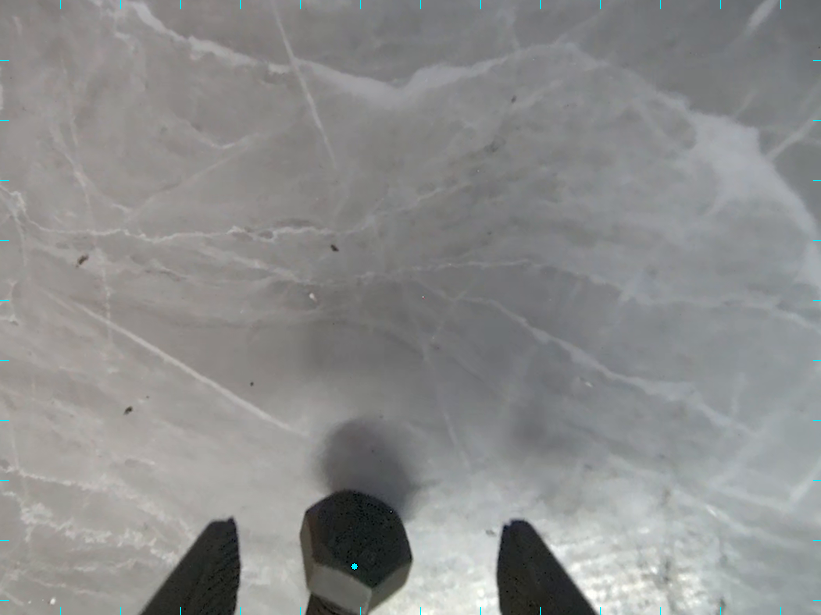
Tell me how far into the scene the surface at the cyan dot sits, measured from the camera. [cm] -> 10.3 cm
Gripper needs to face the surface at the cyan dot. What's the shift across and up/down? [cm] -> Left: 0.2 cm; down: 1.1 cm
